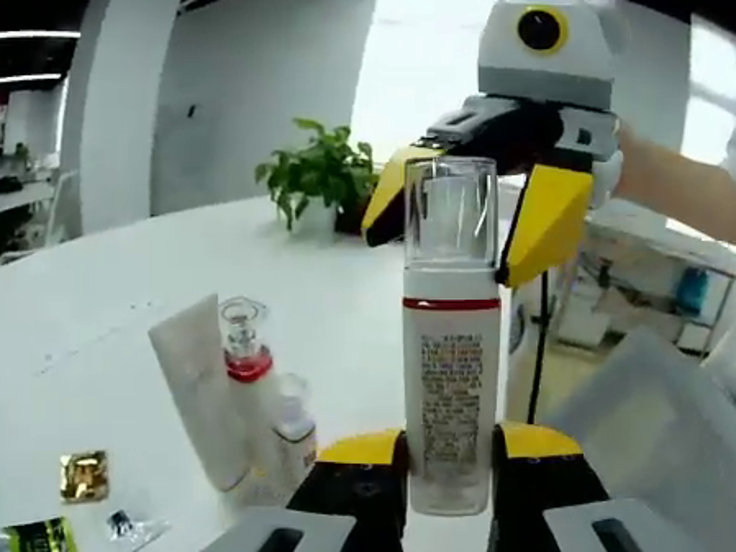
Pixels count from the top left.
Q: For this image, is the camera closer to pixel 163,313 or not, when compared with pixel 300,174?
A: Yes
Q: For this image, is the camera closer to pixel 400,333 or not, when compared with pixel 551,518?
A: No
Q: For this image, is the camera closer to pixel 481,364 or not, when compared with pixel 458,99?
A: Yes
Q: depth of pixel 372,97
Tell me briefly.
A: Along the camera's viewing axis, pixel 372,97 is 2321 millimeters out.
Q: Give me the direct distance from pixel 458,99 to pixel 163,313. Tell me briefly.
A: The real-world distance between pixel 458,99 and pixel 163,313 is approximately 2261 millimeters.
